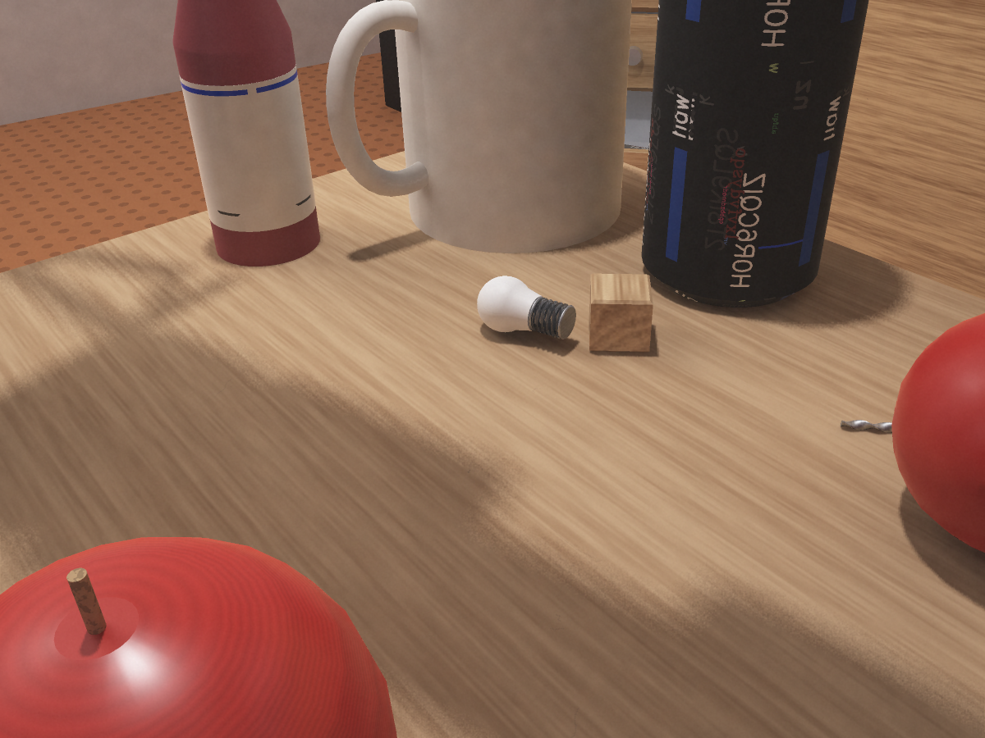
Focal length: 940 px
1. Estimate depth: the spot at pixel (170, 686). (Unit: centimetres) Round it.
Relative to the camera, the spot at pixel (170, 686) sits at a depth of 12 centimetres.
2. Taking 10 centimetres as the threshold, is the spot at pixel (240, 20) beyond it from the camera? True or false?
true
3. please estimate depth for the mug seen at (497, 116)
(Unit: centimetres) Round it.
The distance from the camera to the mug seen at (497, 116) comes out to 34 centimetres.
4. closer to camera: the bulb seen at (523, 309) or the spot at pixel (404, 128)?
Looking at the bulb seen at (523, 309) and the spot at pixel (404, 128), the camera sits closer to the bulb seen at (523, 309).
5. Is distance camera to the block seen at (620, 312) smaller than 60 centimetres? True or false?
true
